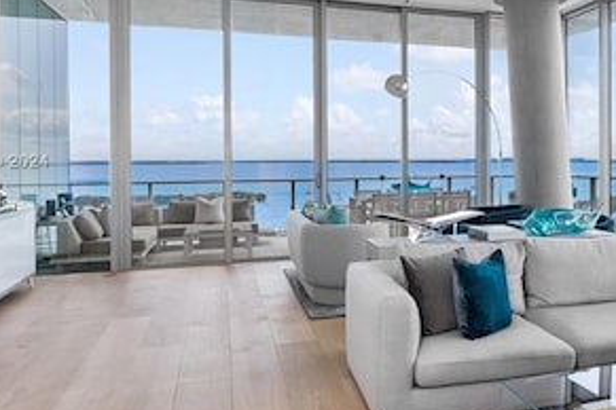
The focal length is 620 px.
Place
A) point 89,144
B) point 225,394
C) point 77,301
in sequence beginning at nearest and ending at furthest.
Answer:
point 225,394, point 77,301, point 89,144

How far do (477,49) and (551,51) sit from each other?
1.61 meters

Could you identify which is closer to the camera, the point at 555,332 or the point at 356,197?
the point at 555,332

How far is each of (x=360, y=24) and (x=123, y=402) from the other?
533cm

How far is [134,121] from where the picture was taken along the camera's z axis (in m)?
7.11

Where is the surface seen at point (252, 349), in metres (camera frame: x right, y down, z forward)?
(-0.29, 0.89, 4.09)

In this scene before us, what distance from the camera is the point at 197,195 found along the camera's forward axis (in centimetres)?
734

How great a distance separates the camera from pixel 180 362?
395 cm

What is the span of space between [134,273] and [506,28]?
471 centimetres

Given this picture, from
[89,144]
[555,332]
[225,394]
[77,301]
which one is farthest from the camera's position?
[89,144]

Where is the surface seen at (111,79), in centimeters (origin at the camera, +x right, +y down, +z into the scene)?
(-195, -134, 701)

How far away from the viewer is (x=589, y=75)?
23.1 feet

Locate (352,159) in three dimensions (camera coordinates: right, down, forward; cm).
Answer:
(58, -56, 752)

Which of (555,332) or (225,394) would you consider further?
(225,394)

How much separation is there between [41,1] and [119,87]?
1.10m

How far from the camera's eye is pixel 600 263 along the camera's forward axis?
128 inches

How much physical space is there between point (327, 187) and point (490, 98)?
2.46m

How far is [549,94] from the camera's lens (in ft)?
20.3

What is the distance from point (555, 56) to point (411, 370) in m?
4.76

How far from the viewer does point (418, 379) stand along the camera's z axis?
2.66m

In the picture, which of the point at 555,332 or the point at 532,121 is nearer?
the point at 555,332

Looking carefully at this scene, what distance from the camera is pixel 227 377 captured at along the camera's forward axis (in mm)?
3640

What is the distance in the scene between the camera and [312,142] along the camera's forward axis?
7.41m
